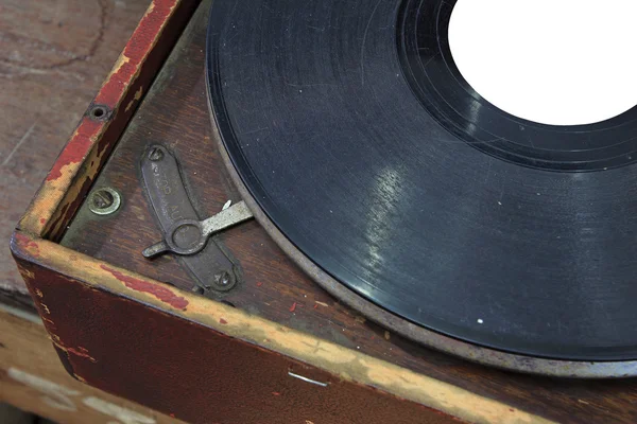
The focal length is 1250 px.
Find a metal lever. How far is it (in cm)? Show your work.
Position in the image: (203, 231)
Edge pixels: (143, 254), (248, 209)
Apparent size = √((248 − 143)² + (254 − 209)²) = 114 px
True size ≈ 4.1 cm
Depth = focal length × true size / apparent size = 1250 × 4.1 / 114 = 45.0 cm
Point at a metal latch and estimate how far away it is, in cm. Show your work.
Position in the image: (189, 225)
Edge pixels: (145, 153), (228, 289)
Apparent size = √((228 − 145)² + (289 − 153)²) = 159 px
True size ≈ 5.7 cm
Depth = focal length × true size / apparent size = 1250 × 5.7 / 159 = 44.8 cm
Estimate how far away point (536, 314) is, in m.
0.410
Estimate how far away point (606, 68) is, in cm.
48.1
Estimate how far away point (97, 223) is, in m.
0.452
